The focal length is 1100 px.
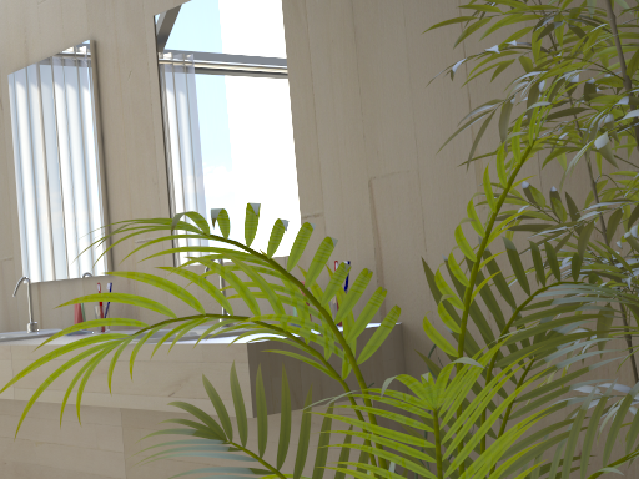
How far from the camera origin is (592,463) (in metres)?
2.56

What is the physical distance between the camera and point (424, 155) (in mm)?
2877

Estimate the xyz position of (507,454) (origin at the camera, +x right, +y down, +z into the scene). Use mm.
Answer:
(235, 272, 1431)

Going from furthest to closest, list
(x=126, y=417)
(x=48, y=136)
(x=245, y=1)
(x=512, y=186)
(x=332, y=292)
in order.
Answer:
(x=48, y=136)
(x=126, y=417)
(x=245, y=1)
(x=512, y=186)
(x=332, y=292)

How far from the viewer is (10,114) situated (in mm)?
4517

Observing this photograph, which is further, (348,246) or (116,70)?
(116,70)

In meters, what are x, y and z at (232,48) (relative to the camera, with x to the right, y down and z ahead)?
(-0.27, -0.60, 3.43)

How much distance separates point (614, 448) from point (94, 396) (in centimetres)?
142

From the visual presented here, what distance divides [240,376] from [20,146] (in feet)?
7.18

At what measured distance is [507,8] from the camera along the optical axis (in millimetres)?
2673

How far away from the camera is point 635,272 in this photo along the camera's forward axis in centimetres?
186

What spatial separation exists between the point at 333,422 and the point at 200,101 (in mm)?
1187

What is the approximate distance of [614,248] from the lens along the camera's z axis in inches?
98.2

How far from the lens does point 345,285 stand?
3015mm

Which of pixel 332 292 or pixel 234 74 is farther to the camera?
pixel 234 74

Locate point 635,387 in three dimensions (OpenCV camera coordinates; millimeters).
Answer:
(372, 175, 1357)

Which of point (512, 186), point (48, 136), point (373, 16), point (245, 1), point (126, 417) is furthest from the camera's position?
point (48, 136)

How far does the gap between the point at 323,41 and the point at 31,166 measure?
1.71 metres

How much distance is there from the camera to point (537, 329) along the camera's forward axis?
4.59 ft

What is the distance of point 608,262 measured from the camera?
177 cm

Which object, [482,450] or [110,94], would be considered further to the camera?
[110,94]

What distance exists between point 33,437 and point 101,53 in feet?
4.94

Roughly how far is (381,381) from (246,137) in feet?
3.06
